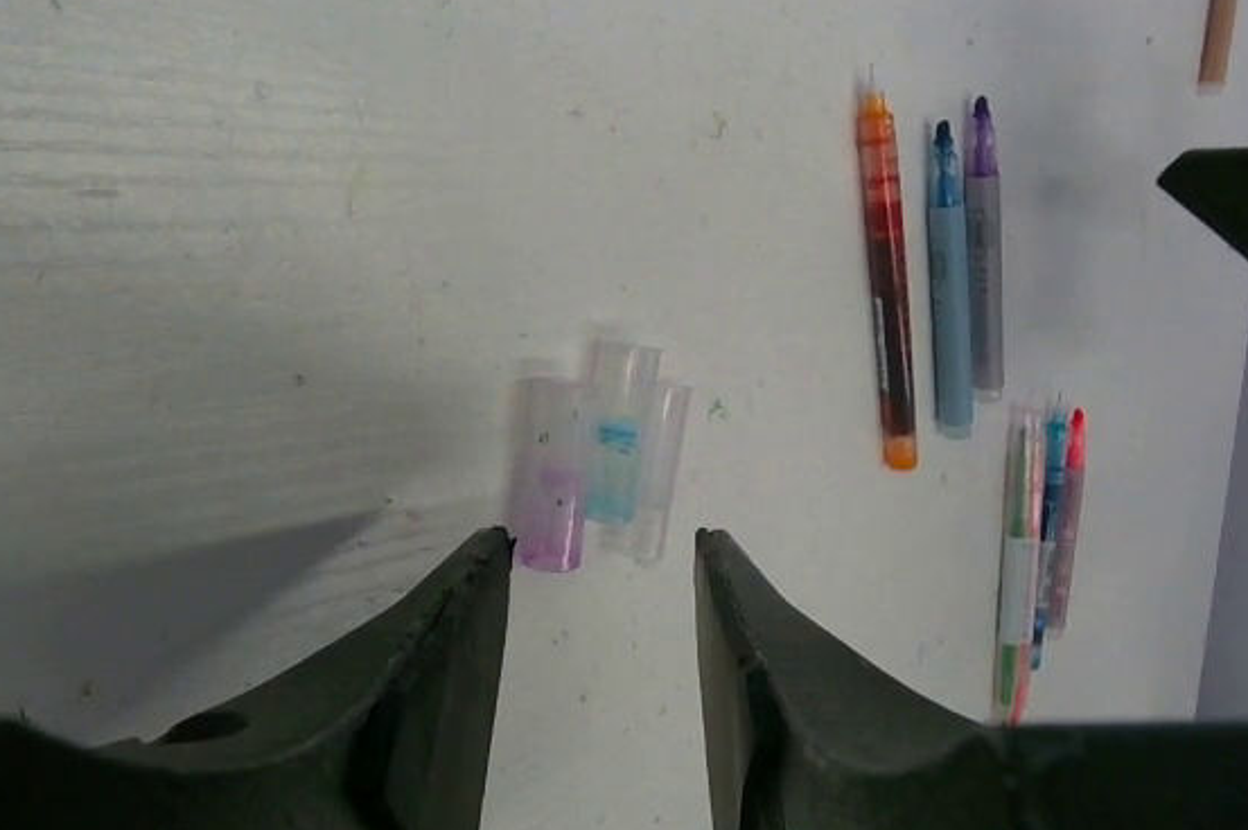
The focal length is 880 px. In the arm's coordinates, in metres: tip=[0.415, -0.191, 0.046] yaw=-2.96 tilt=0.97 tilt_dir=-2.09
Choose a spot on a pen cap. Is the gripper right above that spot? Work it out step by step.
Pen cap: at (547, 499)
Spot straight below the gripper: (487, 498)
Gap right in the image ≈ 0.015 m
Gap up in the image ≈ -0.004 m
Image right, in the arm's axes = (cos(yaw), sin(yaw)) = (cos(-2.96), sin(-2.96)) = (-0.984, -0.181)
Image up, in the arm's axes = (-sin(yaw), cos(yaw)) = (0.181, -0.984)
Move = gap right × image right + gap up × image up = 0.015 × (-0.984, -0.181) + (-0.004) × (0.181, -0.984) = (-0.015, 0.001) m
New position = tip + move = (0.415, -0.191) + (-0.015, 0.001) = (0.400, -0.190) m
Length of the move = √((-0.015)² + 0.001²) = 0.015 m
Lined up (within 0.02 m)? 0.015 < 0.02, so yes
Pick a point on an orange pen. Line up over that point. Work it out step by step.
Orange pen: at (874, 118)
Spot straight below the gripper: (487, 498)
Gap right in the image ≈ 0.124 m
Gap up in the image ≈ 0.085 m
Image right, in the arm's axes = (cos(yaw), sin(yaw)) = (cos(-2.96), sin(-2.96)) = (-0.984, -0.181)
Image up, in the arm's axes = (-sin(yaw), cos(yaw)) = (0.181, -0.984)
Move = gap right × image right + gap up × image up = 0.124 × (-0.984, -0.181) + 0.085 × (0.181, -0.984) = (-0.107, -0.106) m
New position = tip + move = (0.415, -0.191) + (-0.107, -0.106) = (0.308, -0.297) m
Length of the move = √((-0.107)² + (-0.106)²) = 0.151 m
Lined up already (within 0.02 m)? 0.151 ≥ 0.02, so no
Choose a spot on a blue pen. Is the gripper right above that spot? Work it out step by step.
Blue pen: at (944, 217)
Spot straight below the gripper: (487, 498)
Gap right in the image ≈ 0.167 m
Gap up in the image ≈ 0.060 m
Image right, in the arm's axes = (cos(yaw), sin(yaw)) = (cos(-2.96), sin(-2.96)) = (-0.984, -0.181)
Image up, in the arm's axes = (-sin(yaw), cos(yaw)) = (0.181, -0.984)
Move = gap right × image right + gap up × image up = 0.167 × (-0.984, -0.181) + 0.060 × (0.181, -0.984) = (-0.153, -0.089) m
New position = tip + move = (0.415, -0.191) + (-0.153, -0.089) = (0.262, -0.280) m
Length of the move = √((-0.153)² + (-0.089)²) = 0.177 m
Lined up (within 0.02 m)? 0.177 ≥ 0.02, so no
